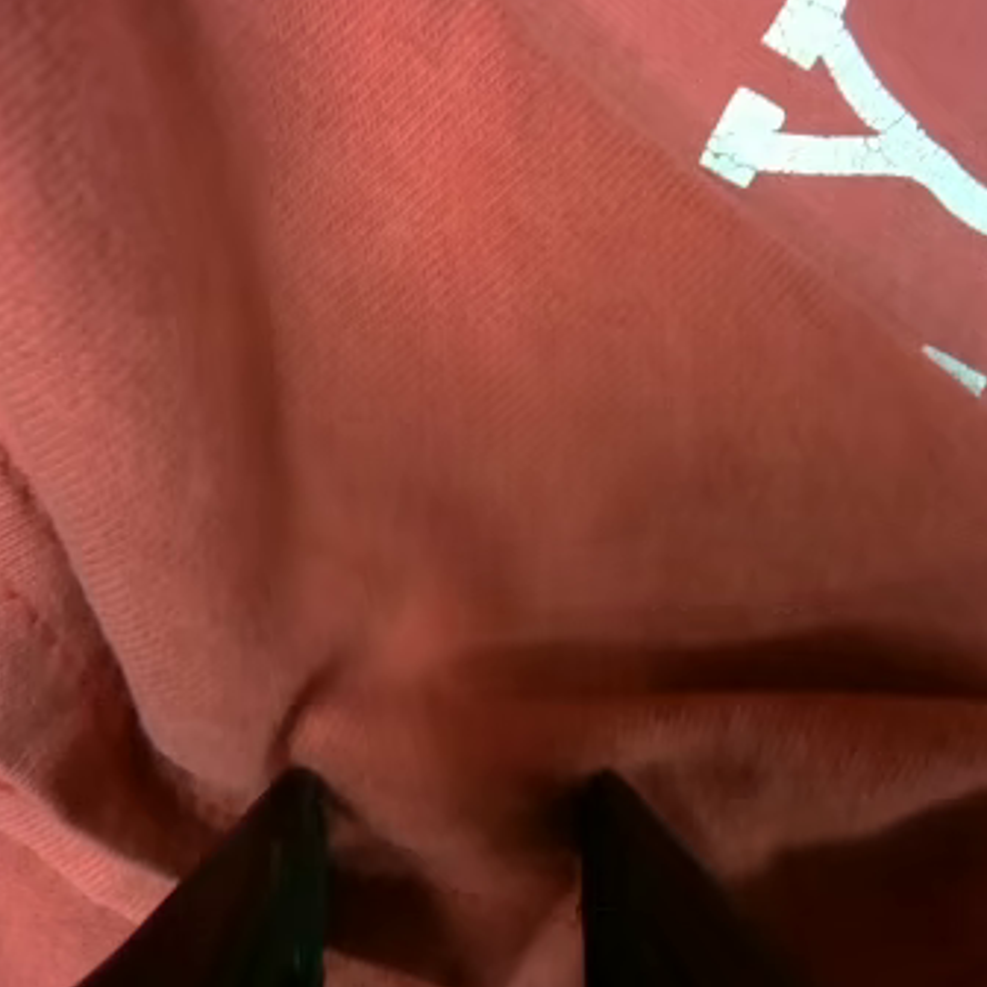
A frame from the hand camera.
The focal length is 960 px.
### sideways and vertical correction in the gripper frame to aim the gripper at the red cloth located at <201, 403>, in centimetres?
left 2.3 cm and up 4.0 cm

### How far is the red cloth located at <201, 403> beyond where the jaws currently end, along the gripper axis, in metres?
0.011 m

